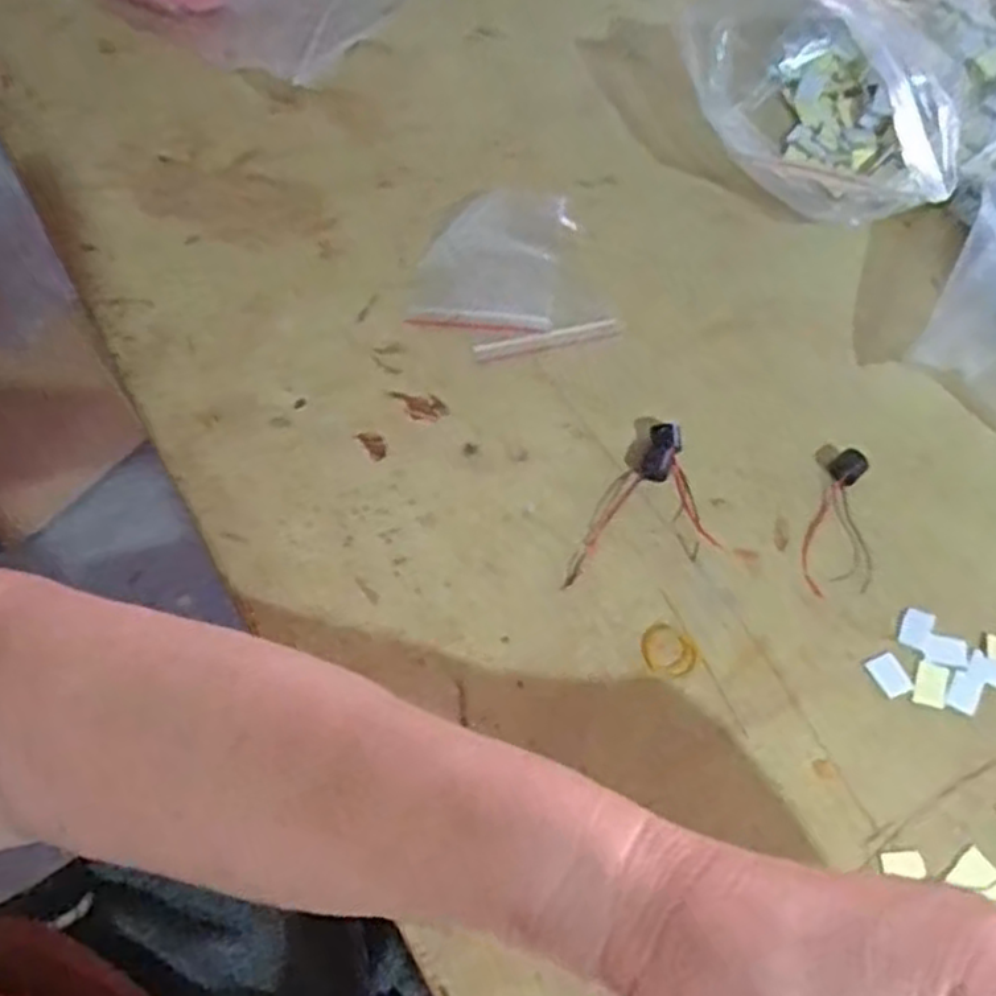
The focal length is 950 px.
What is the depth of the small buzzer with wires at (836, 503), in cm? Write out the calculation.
Opposite edges: (819, 448), (823, 597)
Actual span ≈ 5.6 cm
Span in the image = √((823 − 819)² + (597 − 448)²) = 149 px
Distance = focal length × actual span / span in the image = 950 × 5.6 / 149 = 35.7 cm
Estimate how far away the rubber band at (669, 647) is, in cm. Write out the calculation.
Opposite edges: (640, 651), (698, 651)
Actual span ≈ 2.1 cm
Span in the image = 698 − 640 = 58 px
Distance = focal length × actual span / span in the image = 950 × 2.1 / 58 = 34.4 cm
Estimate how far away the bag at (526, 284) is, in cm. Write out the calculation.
Opposite edges: (406, 318), (616, 318)
Actual span ≈ 9.1 cm
Span in the image = 616 − 406 = 210 px
Distance = focal length × actual span / span in the image = 950 × 9.1 / 210 = 41.2 cm
